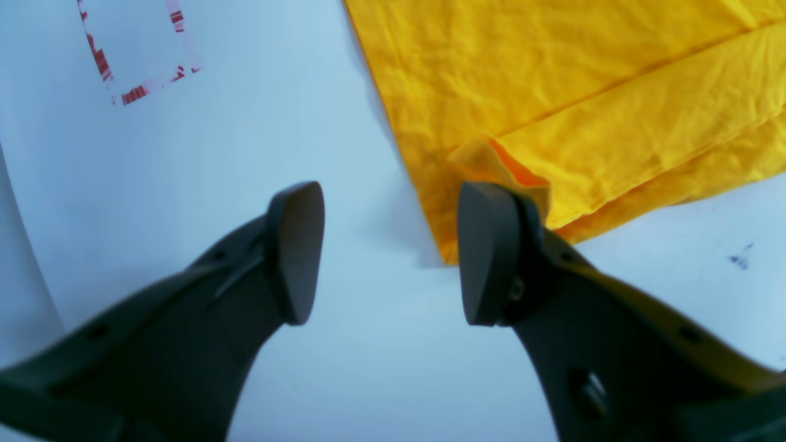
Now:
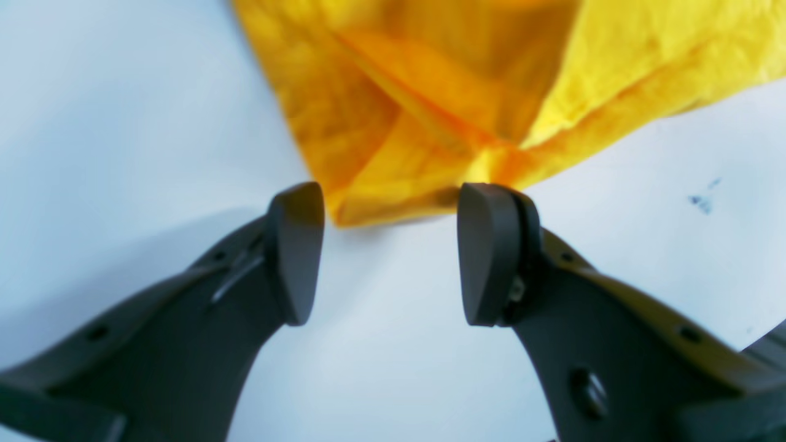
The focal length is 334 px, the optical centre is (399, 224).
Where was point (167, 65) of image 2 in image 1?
[390, 181]
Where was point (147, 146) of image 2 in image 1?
[376, 221]
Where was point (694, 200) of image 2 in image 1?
[733, 259]
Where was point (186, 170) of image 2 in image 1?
[394, 234]
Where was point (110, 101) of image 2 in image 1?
[361, 199]
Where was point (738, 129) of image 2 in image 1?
[769, 208]
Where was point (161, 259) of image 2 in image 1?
[376, 281]
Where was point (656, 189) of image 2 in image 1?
[700, 250]
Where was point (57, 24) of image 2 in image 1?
[341, 163]
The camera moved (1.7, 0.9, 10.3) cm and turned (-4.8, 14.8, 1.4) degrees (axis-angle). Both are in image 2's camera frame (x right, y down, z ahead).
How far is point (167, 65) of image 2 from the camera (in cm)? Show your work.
In image 1: (390, 181)
Lens distortion: small
Without the rotation = (390, 181) rotated by (4.8, -14.8, -1.4) degrees = (299, 151)
Disparity in x = 299 - 167 = 132 px
Pixels from centre = 299 - 399 = -100 px
Depth = (focal length × move right - pixels from centre × move ahead) / disparity = (334 × 1.7 - (-100) × 10.3) / 132 = (567.8 - (-1030)) / 132 = 1597.8 / 132 = 12.1 cm
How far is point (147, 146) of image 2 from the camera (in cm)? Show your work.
In image 1: (376, 221)
Lens distortion: small
Without the rotation = (376, 221) rotated by (4.8, -14.8, -1.4) degrees = (285, 194)
Disparity in x = 285 - 147 = 138 px
Pixels from centre = 285 - 399 = -114 px
Depth = (focal length × move right - pixels from centre × move ahead) / disparity = (334 × 1.7 - (-114) × 10.3) / 138 = (567.8 - (-1174.2)) / 138 = 1742 / 138 = 12.6 cm
